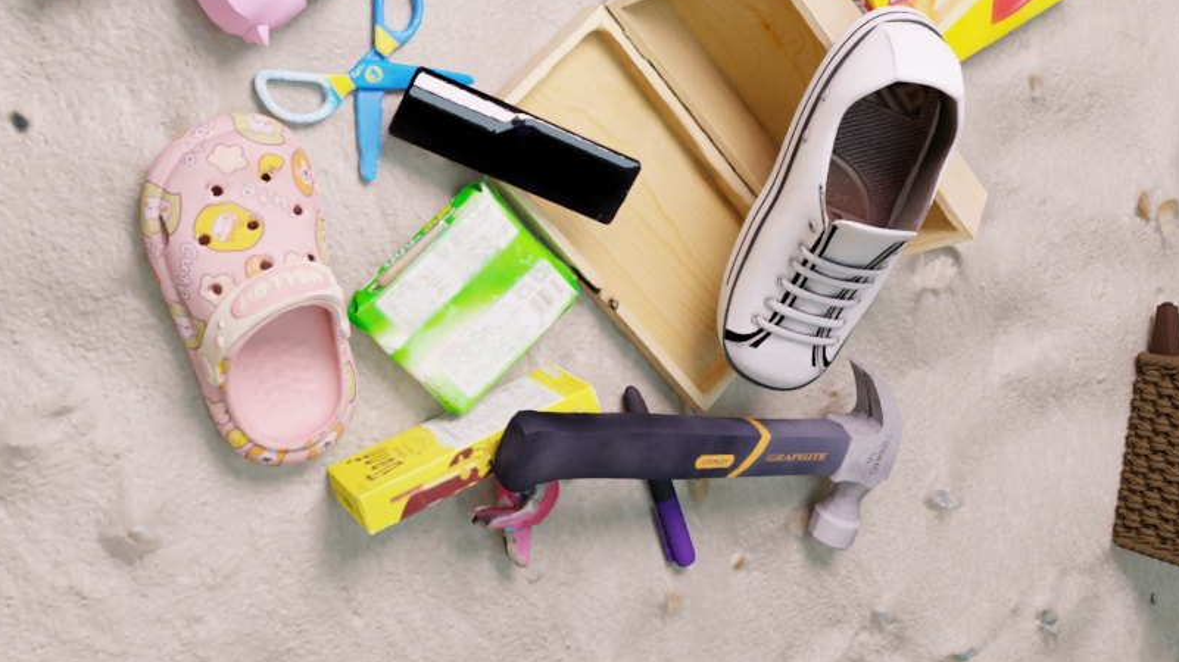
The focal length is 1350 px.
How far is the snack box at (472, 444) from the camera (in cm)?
78.7
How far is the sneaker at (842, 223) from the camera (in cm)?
77.4
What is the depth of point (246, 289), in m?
0.670
